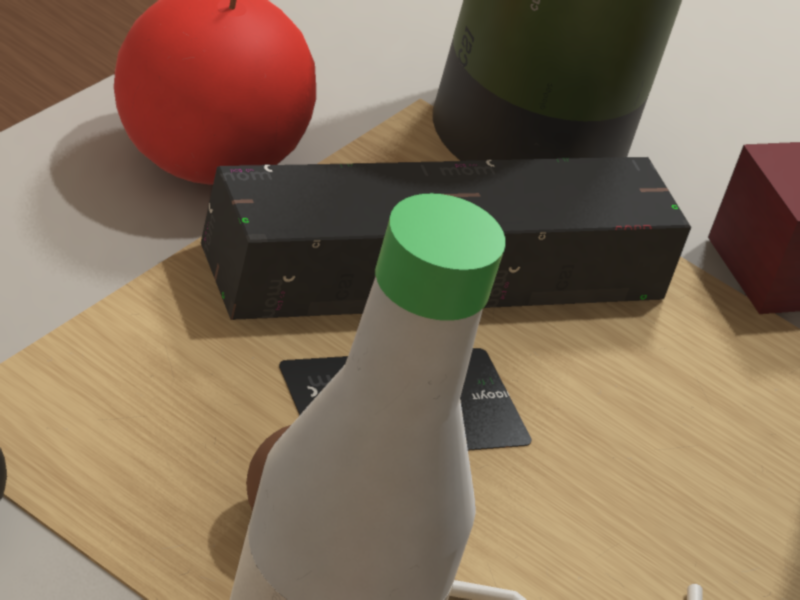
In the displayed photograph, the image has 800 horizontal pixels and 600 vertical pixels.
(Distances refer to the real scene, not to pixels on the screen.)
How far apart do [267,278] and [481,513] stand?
12.3 centimetres

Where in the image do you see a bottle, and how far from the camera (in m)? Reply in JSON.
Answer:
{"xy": [384, 430], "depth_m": 0.632}

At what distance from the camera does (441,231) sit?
610 millimetres

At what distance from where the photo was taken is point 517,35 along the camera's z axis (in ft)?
3.24

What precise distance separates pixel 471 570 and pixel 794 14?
453 millimetres

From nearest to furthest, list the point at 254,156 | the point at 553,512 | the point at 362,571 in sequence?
the point at 362,571 → the point at 553,512 → the point at 254,156

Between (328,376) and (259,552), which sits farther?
(328,376)

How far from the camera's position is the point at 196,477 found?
854mm

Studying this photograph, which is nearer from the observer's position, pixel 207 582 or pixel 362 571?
pixel 362 571

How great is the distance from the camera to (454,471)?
2.125ft

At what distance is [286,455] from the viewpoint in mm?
655

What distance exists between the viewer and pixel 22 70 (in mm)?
2074

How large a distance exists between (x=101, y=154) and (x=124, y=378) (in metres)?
0.14

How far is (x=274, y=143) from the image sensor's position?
95.3 cm

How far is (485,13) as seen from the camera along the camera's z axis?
99.8cm

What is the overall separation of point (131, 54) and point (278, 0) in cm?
16.7

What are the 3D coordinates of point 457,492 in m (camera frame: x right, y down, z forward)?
(0.015, 0.052, 0.652)

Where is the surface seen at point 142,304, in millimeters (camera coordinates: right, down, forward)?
(-98, 2, 919)
